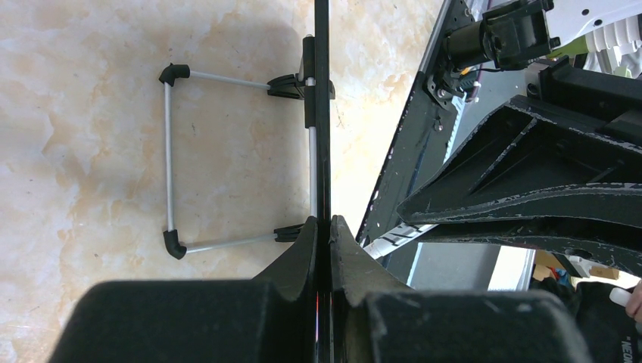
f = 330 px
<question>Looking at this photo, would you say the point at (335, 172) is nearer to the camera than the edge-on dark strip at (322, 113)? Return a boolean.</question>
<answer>False</answer>
